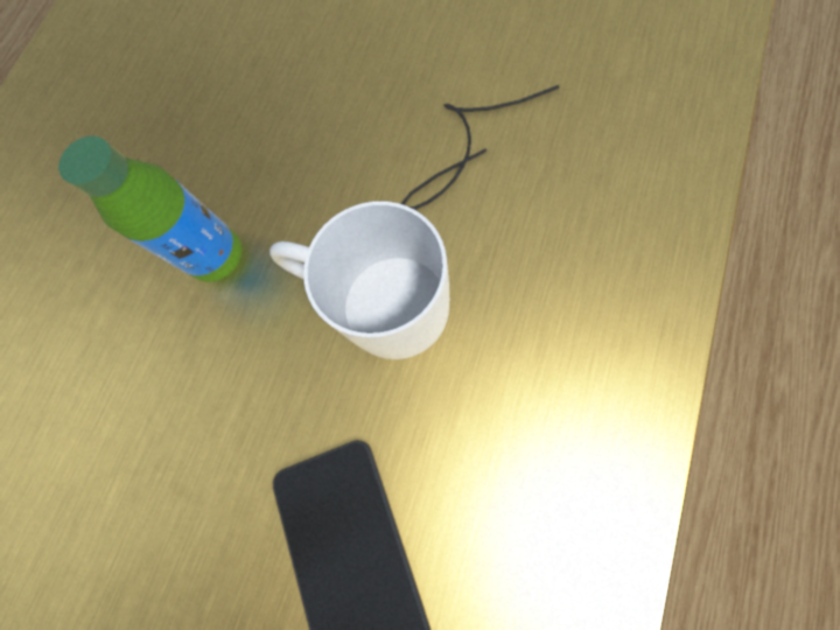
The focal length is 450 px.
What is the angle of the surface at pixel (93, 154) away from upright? 90°.
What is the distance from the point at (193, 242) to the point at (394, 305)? 145 mm.
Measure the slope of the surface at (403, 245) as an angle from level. 88°.
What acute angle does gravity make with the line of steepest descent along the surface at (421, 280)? 90°.
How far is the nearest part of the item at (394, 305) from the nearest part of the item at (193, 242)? 54 mm.
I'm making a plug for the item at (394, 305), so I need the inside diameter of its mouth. 79 mm.
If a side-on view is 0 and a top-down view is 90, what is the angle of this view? 73°.
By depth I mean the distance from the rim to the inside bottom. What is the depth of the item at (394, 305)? 77 mm.
